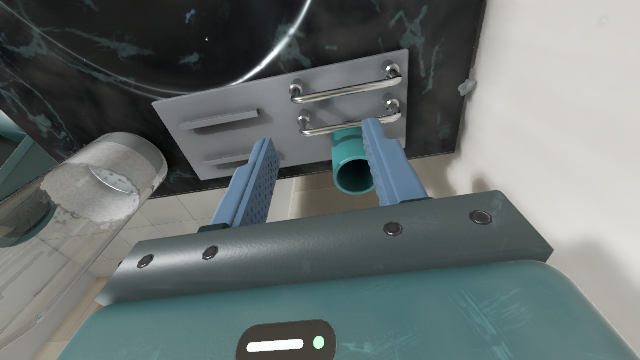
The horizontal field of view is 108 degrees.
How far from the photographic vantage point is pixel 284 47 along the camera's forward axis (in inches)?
7.92

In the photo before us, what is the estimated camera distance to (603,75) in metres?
0.112

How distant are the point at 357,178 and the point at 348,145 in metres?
0.037

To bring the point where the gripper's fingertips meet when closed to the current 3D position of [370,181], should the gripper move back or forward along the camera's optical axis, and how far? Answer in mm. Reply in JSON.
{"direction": "forward", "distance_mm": 54}

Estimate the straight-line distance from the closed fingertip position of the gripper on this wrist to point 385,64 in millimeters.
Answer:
98

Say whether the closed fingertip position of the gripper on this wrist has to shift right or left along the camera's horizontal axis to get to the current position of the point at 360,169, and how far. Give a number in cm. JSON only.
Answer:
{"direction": "right", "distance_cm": 4.0}

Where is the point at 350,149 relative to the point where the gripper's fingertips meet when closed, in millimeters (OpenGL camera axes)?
(26, 0, -39)

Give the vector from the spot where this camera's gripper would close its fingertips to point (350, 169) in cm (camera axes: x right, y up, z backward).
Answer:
(3.1, -1.4, -7.9)

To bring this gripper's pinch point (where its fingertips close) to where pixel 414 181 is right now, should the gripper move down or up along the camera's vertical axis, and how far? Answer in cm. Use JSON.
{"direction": "down", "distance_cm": 2.5}

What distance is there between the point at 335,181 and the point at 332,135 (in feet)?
0.197

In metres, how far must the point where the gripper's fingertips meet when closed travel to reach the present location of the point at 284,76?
0.093

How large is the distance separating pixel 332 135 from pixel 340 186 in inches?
2.42

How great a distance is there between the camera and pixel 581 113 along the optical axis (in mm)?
124

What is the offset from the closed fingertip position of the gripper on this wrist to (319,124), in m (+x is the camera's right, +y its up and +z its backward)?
(0.001, 0.031, -0.084)

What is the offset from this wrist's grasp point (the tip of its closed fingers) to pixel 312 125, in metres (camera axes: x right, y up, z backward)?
(-0.007, 0.031, -0.085)

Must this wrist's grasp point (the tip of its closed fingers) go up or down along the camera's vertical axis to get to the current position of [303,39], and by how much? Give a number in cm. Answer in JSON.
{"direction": "up", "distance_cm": 9.4}

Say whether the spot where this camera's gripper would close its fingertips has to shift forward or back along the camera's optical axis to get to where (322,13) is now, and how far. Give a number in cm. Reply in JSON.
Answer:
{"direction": "forward", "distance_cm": 3.5}

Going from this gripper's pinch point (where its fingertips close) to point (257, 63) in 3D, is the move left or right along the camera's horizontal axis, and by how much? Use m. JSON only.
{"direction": "left", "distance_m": 0.056}

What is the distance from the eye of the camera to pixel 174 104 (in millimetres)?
223

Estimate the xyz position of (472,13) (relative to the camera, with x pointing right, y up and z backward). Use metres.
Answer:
(0.121, 0.132, -0.185)
